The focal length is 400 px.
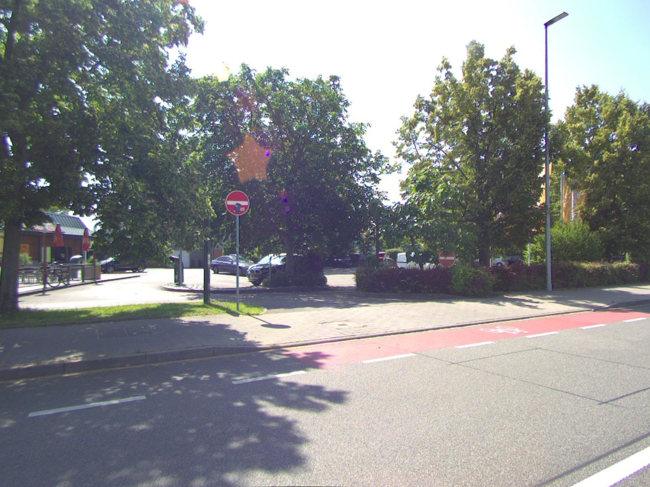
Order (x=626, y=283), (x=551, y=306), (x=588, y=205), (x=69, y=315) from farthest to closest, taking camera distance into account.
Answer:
(x=588, y=205) → (x=626, y=283) → (x=551, y=306) → (x=69, y=315)

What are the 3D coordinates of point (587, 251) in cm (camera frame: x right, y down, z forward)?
(1354, 40, 2147)

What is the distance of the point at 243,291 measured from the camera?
1718 centimetres

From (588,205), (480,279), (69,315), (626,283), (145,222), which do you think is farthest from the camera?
(588,205)

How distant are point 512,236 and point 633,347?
421 inches

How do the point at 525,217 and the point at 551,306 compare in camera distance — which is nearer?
the point at 551,306

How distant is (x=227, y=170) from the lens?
17.2 metres

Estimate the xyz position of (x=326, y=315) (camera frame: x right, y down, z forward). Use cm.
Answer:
(3, 161, 926)

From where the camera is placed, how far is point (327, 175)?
745 inches

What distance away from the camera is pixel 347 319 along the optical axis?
9.08 meters

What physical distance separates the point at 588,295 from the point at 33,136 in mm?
16305

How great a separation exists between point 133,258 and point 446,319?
723 centimetres

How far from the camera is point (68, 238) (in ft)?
131

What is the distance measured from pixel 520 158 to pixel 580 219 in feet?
35.0

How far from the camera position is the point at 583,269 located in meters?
18.3

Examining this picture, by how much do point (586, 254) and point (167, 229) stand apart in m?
21.6

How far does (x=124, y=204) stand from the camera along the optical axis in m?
7.96

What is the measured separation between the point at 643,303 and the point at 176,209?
14232 mm

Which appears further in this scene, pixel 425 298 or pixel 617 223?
pixel 617 223

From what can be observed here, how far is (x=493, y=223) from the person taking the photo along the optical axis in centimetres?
1697

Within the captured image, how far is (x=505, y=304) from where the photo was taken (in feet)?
39.3

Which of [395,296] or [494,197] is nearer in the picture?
[395,296]

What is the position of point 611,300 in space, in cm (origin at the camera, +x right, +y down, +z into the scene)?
(903, 173, 1313)
